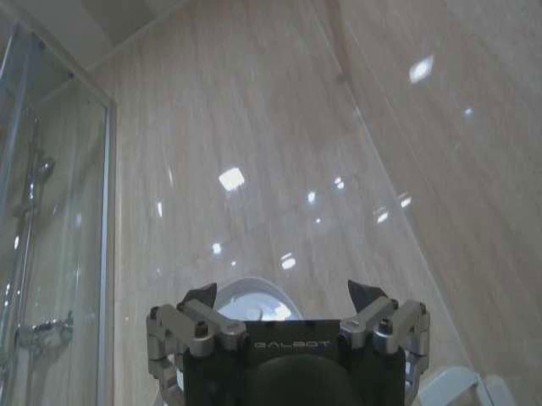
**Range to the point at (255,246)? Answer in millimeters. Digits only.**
935

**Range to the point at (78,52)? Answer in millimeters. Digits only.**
1537

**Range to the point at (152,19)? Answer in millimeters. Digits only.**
1564

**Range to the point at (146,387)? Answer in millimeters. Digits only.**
880

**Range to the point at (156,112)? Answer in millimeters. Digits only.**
1361

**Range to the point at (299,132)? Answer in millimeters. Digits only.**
1051

